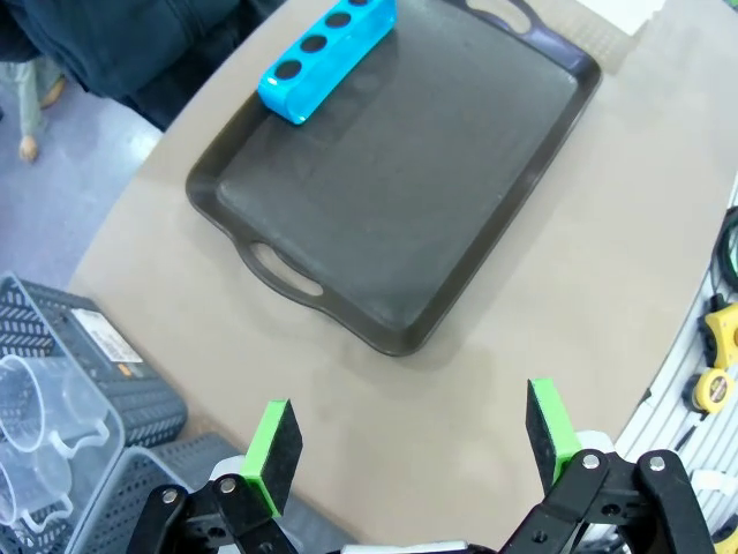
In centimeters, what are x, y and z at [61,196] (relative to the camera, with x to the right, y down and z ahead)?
(-137.9, -38.5, 147.1)

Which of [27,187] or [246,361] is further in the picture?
[27,187]

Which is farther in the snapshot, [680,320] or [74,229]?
[74,229]

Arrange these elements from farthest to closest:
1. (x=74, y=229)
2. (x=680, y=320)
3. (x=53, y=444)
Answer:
(x=74, y=229) > (x=680, y=320) > (x=53, y=444)

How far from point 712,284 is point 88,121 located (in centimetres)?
221.2

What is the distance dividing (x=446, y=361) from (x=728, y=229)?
0.503 m

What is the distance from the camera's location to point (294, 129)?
411 mm

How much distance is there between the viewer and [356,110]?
407mm

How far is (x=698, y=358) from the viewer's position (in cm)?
47.5

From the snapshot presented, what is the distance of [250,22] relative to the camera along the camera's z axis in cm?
54.6

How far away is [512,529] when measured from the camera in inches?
13.89

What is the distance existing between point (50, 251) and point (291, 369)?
1.715 m

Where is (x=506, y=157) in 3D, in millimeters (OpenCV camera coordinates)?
(133, -125, 389)

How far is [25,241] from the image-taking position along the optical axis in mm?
1470

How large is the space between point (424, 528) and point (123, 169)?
5.485 feet

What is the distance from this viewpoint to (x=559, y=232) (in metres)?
0.382

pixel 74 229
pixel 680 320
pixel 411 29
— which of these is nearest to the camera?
pixel 680 320

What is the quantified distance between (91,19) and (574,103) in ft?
1.915

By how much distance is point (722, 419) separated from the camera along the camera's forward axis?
459mm

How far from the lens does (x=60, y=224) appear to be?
57.25 inches

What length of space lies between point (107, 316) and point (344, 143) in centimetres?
32.7

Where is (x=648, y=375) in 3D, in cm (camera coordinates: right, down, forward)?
(28.3, 9.4, 35.8)

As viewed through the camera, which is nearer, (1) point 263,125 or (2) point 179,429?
(2) point 179,429
